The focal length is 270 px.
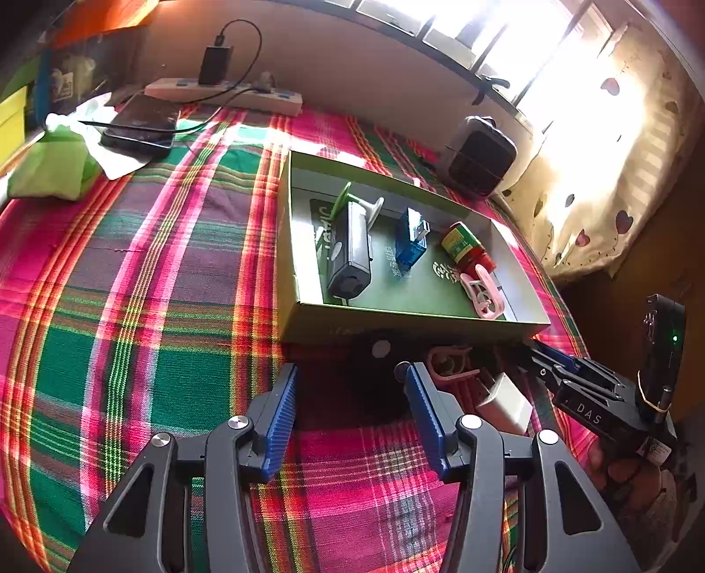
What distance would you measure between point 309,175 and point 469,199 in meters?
0.330

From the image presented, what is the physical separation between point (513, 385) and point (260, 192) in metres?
0.242

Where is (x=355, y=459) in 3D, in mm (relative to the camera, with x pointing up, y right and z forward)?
(-77, 2, 115)

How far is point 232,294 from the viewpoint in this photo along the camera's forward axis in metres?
0.140

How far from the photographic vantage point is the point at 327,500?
98 millimetres

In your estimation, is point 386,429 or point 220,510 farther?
point 386,429

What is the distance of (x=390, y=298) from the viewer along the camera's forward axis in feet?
0.609

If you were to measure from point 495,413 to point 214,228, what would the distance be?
223 mm

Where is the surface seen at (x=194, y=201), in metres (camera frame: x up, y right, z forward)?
(0.072, -0.115, 0.165)

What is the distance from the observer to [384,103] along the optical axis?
0.442 meters

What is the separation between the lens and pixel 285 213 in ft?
0.492

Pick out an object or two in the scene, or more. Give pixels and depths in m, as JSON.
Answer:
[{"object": "shallow green cardboard box", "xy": [397, 324], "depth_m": 0.137}]

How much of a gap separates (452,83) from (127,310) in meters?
0.635

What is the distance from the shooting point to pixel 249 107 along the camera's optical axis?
307 millimetres

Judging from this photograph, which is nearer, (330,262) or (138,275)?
(138,275)

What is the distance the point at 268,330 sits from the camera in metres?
0.136

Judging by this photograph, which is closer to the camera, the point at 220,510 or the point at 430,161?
the point at 220,510

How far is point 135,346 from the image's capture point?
0.099m
